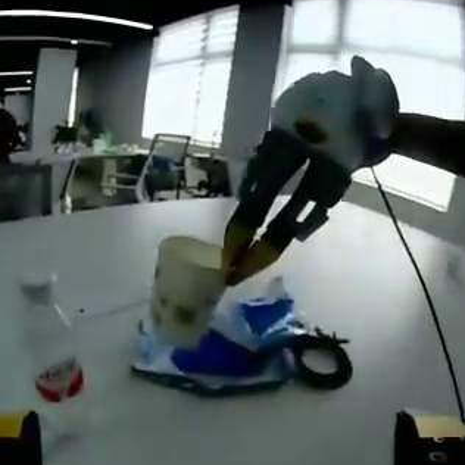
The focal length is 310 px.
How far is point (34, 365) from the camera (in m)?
0.22
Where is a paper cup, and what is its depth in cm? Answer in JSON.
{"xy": [190, 278], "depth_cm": 24.5}
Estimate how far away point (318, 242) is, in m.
0.90
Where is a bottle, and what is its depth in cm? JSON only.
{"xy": [49, 340], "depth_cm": 22.0}
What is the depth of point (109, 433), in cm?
28.4
